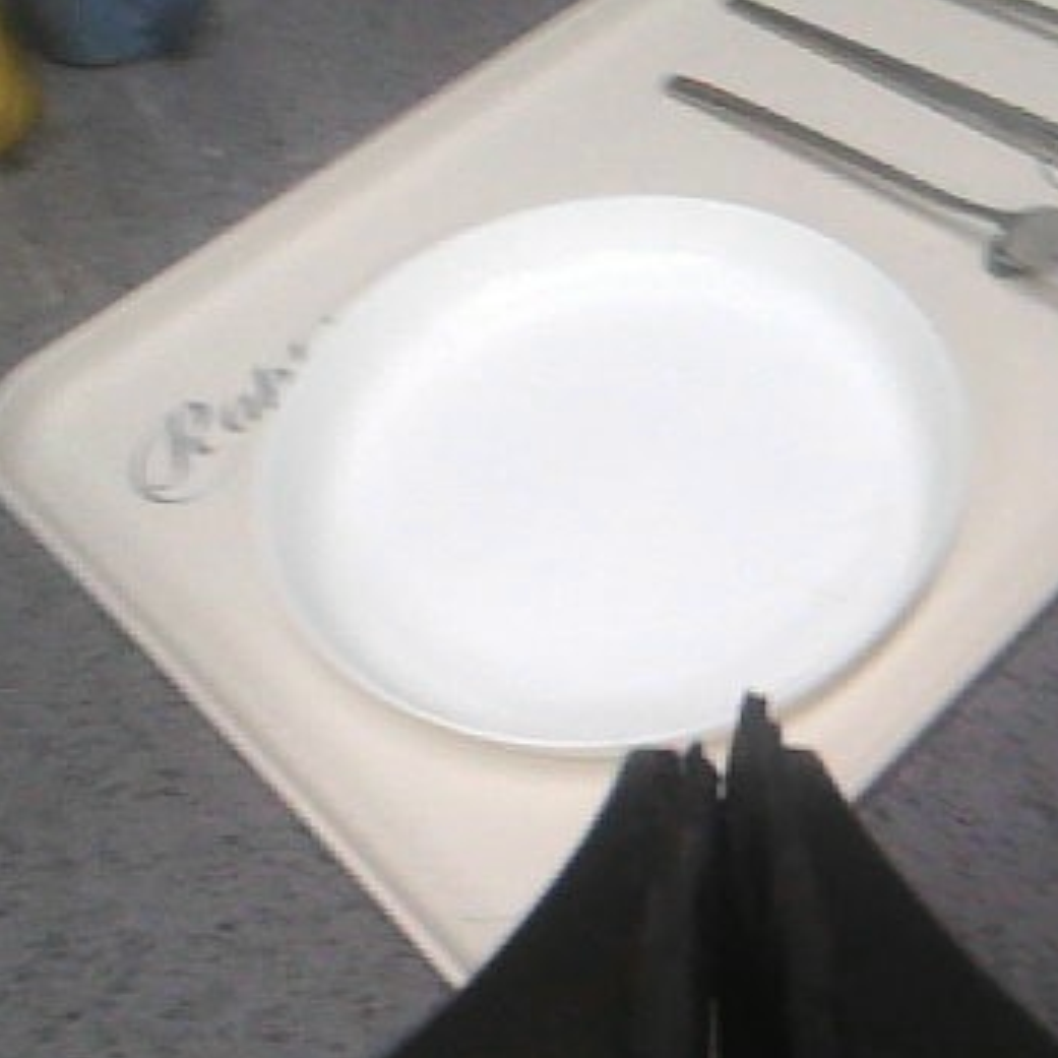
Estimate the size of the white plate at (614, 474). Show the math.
True size ≈ 18.1 cm
Opposite edges: (263, 474), (961, 474)
Size in pixels = 961 - 263 = 698 px
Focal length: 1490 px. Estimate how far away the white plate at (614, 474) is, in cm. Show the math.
Depth = focal length * true size / size in pixels = 1490 * 18.1 / 698 = 38.6 cm
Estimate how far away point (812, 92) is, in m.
0.499
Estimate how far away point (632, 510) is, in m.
0.394
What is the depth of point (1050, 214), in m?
0.452
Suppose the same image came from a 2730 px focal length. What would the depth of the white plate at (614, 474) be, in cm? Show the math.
Depth = focal length * true size / size in pixels = 2730 * 18.1 / 698 = 70.8 cm
